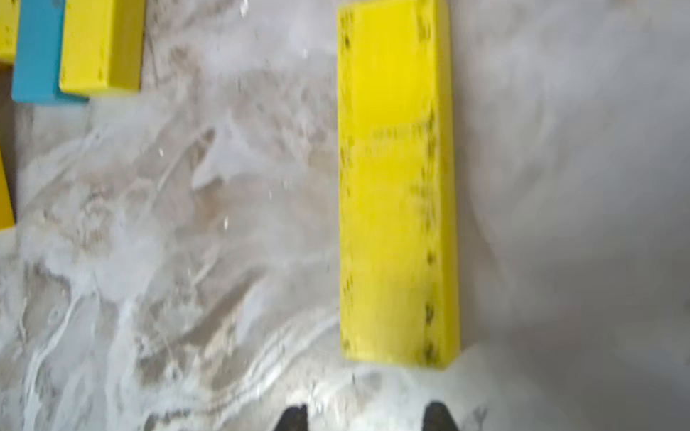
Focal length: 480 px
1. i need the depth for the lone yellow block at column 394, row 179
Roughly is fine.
121 mm
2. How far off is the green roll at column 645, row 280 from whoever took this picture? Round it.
Not in the image
